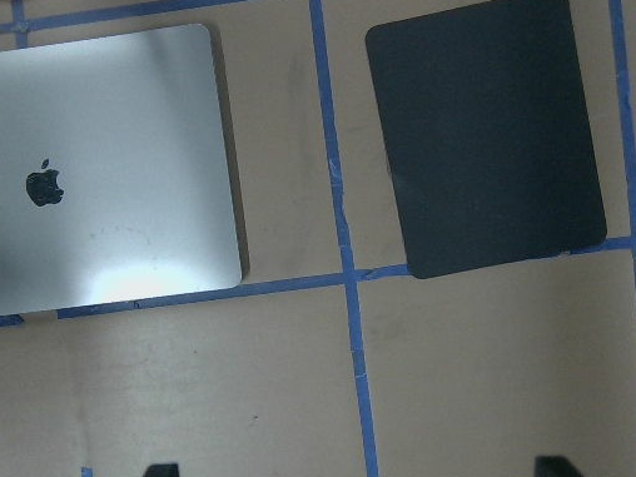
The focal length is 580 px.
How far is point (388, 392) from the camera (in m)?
0.494
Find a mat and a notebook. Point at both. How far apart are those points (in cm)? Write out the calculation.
Mat: at (483, 132), depth ≈ 47.0 cm
Notebook: at (71, 175), depth ≈ 48.0 cm
Difference across the image ≈ 33.8 cm
Depth difference = 48.0 − 47.0 = 1.0 cm
Straight-line distance = √(difference across the image² + depth difference²) = √(33.8² + 1.0²) = 33.8 cm
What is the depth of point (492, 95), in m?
0.467
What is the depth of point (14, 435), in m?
0.506
